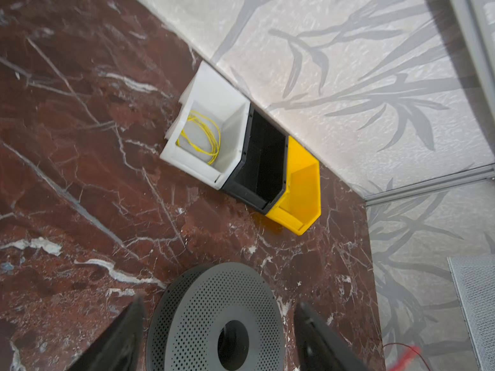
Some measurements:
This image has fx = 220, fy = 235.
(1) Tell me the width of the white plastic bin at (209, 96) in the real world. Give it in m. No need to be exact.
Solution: about 0.12 m
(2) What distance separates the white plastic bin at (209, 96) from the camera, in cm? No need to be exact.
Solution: about 44 cm
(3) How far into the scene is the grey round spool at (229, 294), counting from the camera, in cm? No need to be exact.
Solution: about 31 cm
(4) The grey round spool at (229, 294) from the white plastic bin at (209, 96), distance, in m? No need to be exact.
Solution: about 0.35 m
